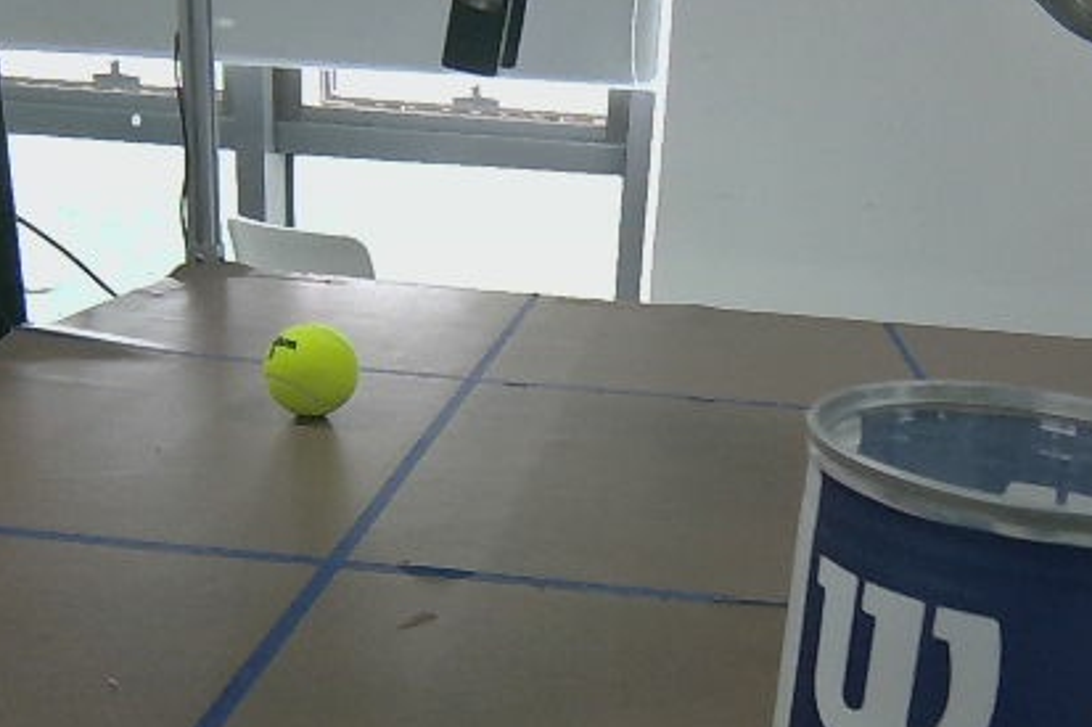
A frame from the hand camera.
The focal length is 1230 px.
the ball width across (inches) = 2
